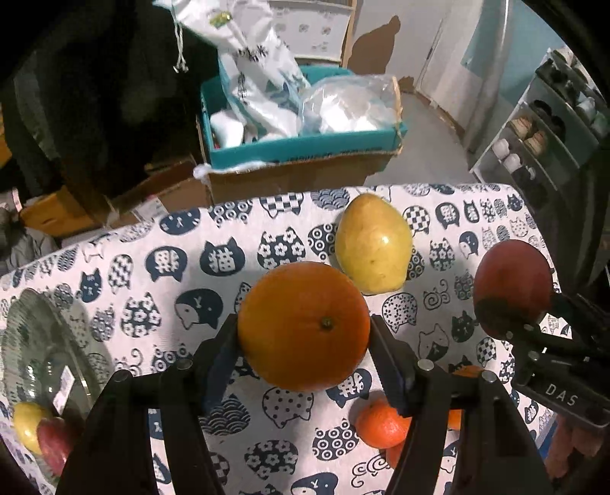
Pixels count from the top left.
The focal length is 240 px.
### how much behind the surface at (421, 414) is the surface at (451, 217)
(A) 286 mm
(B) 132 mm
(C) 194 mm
(C) 194 mm

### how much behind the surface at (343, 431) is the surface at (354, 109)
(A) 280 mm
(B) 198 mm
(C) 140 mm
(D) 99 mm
(B) 198 mm

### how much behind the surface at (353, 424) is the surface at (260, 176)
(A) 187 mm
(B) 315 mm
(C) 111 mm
(A) 187 mm

